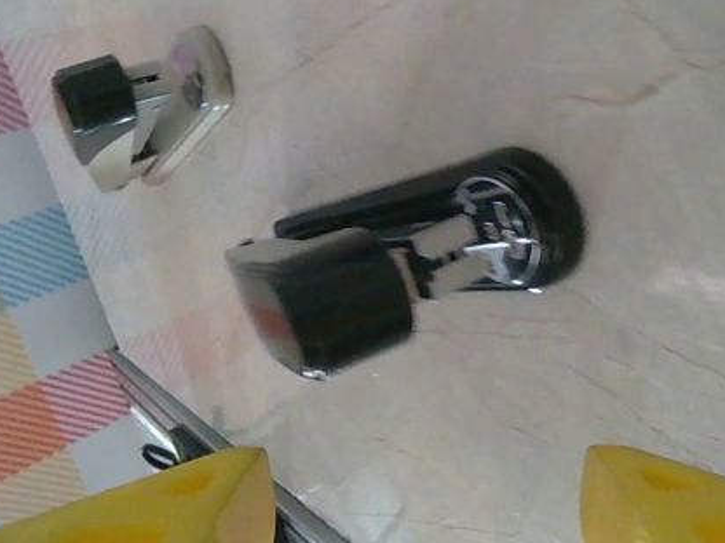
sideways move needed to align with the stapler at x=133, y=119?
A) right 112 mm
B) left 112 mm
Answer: B
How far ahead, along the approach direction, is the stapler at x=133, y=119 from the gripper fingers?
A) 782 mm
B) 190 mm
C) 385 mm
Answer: B
